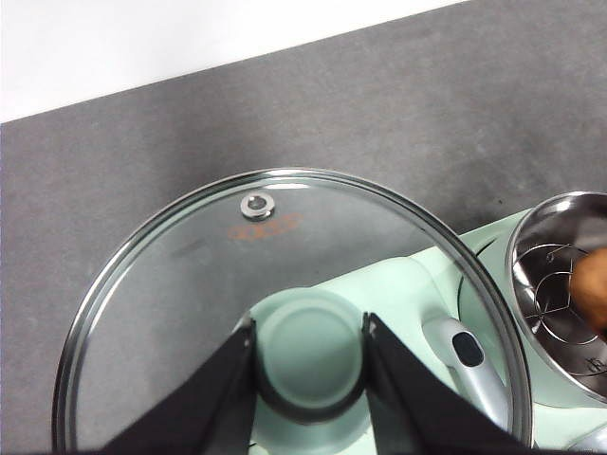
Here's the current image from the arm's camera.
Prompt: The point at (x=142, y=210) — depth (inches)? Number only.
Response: 17.7

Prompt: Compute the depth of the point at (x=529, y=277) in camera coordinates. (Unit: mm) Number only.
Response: 374

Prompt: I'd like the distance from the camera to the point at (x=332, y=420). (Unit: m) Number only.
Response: 0.105

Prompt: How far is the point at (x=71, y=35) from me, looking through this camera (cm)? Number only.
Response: 41.6

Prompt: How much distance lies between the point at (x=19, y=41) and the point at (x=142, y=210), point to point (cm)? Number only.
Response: 18.9

